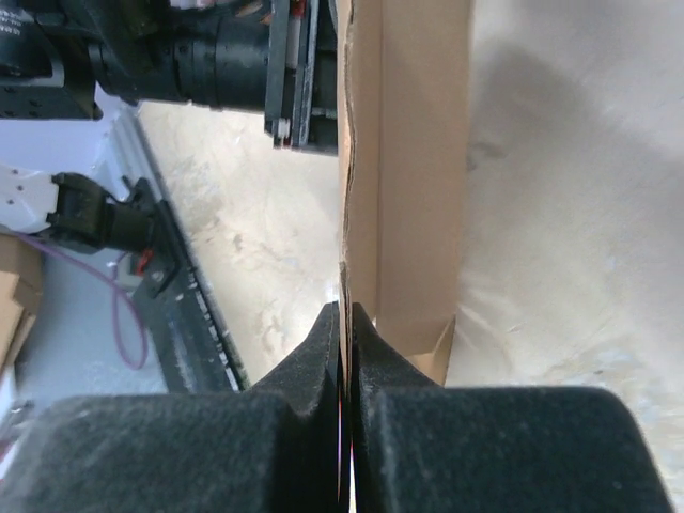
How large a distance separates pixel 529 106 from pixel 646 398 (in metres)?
0.210

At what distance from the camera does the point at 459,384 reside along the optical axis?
309mm

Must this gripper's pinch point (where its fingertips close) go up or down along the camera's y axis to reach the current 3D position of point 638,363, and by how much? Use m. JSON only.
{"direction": "down", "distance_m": 0.044}

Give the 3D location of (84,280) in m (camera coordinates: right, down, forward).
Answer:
(-0.460, 0.032, 0.723)

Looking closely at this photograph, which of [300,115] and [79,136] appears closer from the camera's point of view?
[300,115]

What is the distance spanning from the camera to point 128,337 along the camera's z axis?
60.3cm

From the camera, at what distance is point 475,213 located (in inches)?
12.70

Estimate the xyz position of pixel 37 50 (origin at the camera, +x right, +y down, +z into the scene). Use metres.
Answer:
(-0.176, -0.120, 0.235)

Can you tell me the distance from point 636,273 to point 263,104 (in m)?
0.256

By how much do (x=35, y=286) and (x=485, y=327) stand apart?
2.750ft

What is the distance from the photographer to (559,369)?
0.270m

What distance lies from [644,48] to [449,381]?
26.0cm

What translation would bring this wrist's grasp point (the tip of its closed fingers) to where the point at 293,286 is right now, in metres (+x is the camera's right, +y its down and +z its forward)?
(-0.056, 0.009, 0.280)

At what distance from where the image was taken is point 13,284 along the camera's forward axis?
737 millimetres

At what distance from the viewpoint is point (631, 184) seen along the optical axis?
0.859ft

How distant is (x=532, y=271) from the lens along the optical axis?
29.0 cm

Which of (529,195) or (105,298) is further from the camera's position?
(105,298)

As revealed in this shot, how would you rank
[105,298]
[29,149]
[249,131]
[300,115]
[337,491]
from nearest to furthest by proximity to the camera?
[337,491] → [300,115] → [249,131] → [105,298] → [29,149]

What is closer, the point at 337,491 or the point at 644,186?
the point at 337,491

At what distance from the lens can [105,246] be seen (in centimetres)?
55.1

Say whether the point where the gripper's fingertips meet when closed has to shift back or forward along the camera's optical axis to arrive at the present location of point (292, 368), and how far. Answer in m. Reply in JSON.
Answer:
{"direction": "back", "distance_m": 0.063}

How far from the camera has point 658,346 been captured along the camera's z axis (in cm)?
24.1

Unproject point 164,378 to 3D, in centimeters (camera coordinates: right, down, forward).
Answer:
(-23.5, 14.8, 52.9)

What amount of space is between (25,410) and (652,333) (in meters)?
1.004

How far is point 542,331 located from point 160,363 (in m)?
0.463

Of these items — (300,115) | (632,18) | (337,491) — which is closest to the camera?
(337,491)

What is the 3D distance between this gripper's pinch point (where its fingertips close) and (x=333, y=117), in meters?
0.154
